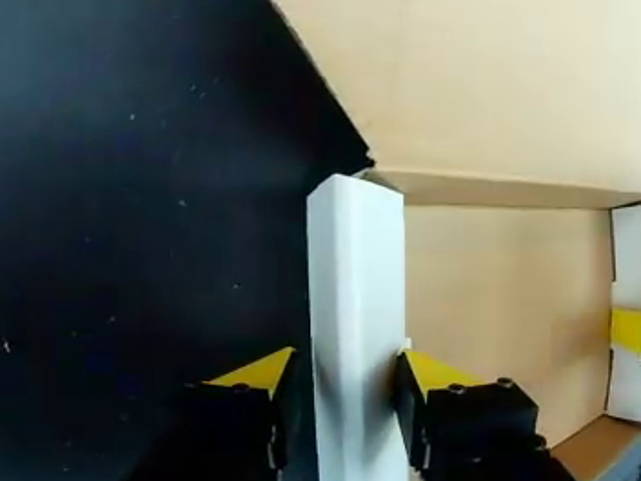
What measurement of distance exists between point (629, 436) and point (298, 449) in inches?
7.48

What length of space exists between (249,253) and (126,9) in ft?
0.311

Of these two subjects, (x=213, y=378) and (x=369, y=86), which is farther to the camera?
(x=213, y=378)

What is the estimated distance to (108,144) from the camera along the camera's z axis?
0.102 m

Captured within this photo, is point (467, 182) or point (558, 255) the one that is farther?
point (558, 255)

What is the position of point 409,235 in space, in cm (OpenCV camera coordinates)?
(3.1, -0.2, 13.1)

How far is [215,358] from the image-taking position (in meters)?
0.112

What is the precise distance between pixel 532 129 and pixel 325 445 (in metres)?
0.117

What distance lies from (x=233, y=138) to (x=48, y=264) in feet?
0.235

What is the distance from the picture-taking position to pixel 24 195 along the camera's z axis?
0.093m

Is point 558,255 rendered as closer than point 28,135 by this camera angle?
No

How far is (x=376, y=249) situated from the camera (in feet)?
0.342

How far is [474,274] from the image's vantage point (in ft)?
0.462

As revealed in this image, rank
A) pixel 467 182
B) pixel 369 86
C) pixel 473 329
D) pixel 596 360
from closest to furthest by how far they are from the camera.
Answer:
pixel 369 86 → pixel 467 182 → pixel 473 329 → pixel 596 360

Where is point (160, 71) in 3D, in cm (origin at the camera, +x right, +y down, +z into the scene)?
(-5.2, -5.3, 10.7)

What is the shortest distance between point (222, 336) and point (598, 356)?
8.00 inches

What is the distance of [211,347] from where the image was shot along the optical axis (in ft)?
0.367

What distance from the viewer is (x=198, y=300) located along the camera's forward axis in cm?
11.1

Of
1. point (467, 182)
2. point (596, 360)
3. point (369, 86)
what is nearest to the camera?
point (369, 86)

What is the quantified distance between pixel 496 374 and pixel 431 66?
12.7cm

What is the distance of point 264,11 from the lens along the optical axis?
119 millimetres

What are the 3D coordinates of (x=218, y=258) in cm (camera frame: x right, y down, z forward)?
(-3.1, 0.6, 11.4)

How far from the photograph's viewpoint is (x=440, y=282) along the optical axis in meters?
0.135
